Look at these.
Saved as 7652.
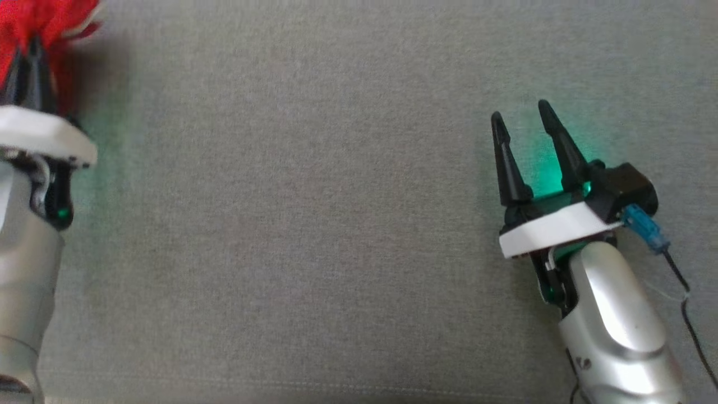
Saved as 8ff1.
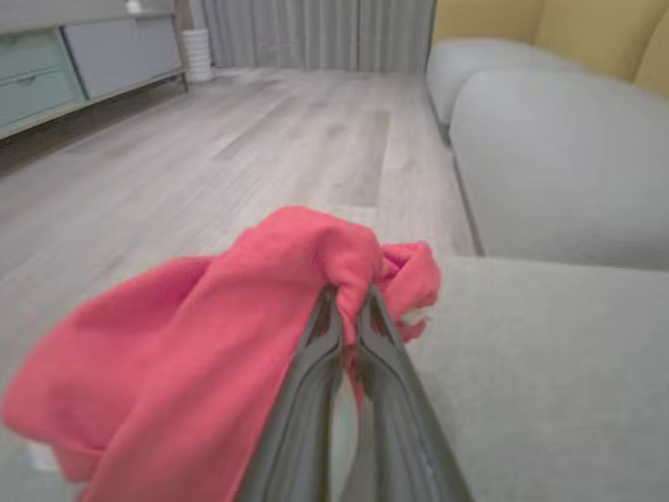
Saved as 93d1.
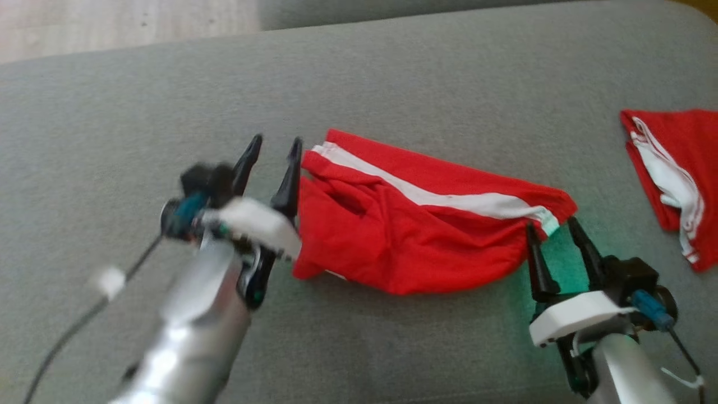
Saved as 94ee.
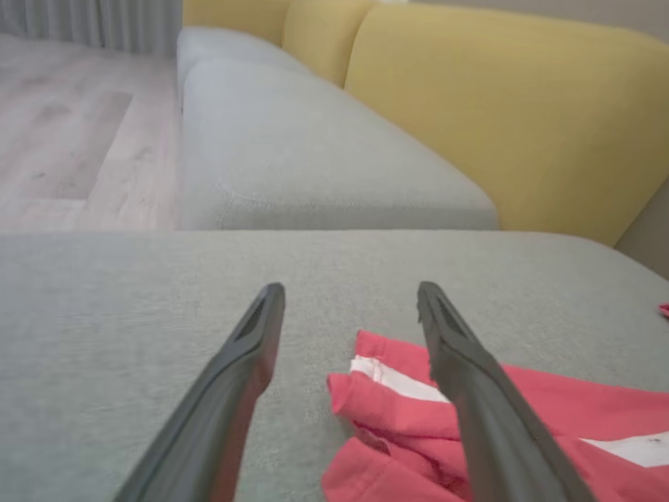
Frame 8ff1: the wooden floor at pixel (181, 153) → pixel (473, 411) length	162.8cm
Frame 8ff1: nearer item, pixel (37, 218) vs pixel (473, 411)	pixel (473, 411)
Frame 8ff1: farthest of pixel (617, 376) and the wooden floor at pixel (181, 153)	the wooden floor at pixel (181, 153)
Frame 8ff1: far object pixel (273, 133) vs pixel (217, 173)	pixel (273, 133)
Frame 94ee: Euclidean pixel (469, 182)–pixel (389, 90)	58.6cm
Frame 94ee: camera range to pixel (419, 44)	98.8cm
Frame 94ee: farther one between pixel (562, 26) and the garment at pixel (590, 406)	pixel (562, 26)
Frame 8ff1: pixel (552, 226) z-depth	46.9cm
